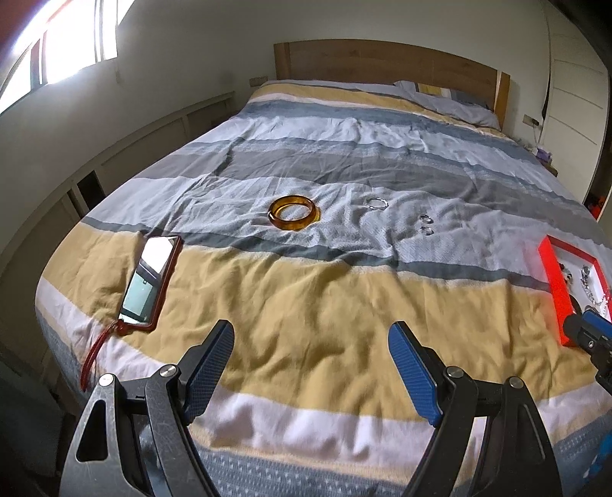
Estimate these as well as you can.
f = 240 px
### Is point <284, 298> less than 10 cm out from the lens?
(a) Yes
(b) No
b

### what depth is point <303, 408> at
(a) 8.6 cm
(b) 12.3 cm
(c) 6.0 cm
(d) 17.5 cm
d

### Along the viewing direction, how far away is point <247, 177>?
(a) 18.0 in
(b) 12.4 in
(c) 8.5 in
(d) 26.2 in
a

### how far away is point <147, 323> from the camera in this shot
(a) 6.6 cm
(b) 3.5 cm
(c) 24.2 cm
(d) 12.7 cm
c

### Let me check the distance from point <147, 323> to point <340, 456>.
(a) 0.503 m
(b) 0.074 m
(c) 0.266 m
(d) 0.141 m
c

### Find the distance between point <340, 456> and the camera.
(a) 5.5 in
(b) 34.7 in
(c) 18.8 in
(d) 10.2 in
a

